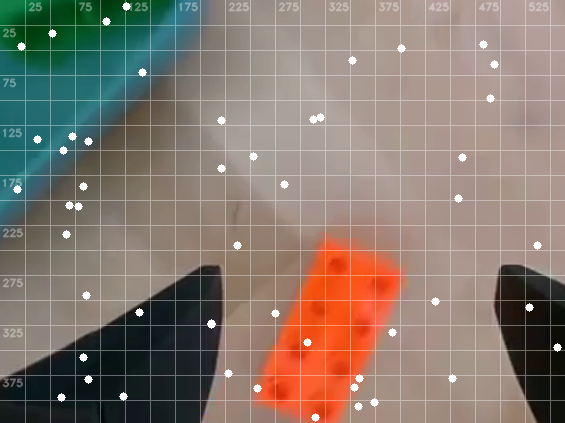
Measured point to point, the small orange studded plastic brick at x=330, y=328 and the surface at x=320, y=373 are 16 mm apart.
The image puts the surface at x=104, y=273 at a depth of 213 mm.
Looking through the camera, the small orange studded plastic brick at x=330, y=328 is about 189 mm away.
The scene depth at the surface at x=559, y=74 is 204 mm.
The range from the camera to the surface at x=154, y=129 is 210 mm.
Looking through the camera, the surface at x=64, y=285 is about 213 mm away.
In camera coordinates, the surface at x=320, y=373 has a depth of 190 mm.
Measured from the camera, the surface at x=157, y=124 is 210 mm away.
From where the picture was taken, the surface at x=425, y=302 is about 208 mm away.
